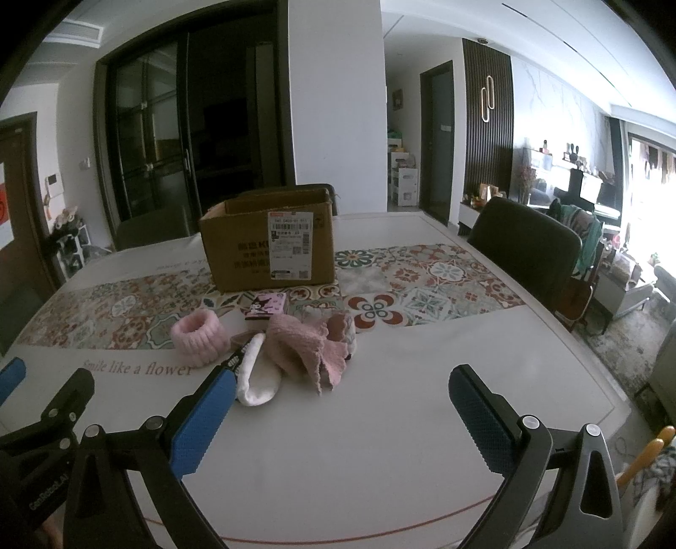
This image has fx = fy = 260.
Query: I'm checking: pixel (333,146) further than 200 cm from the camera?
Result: No.
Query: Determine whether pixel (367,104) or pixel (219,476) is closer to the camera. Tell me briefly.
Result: Pixel (219,476), it seems.
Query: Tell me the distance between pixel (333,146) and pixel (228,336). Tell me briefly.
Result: Somewhere around 145.6 cm.
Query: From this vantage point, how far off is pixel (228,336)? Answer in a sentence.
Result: The camera is 34.5 cm from pixel (228,336).
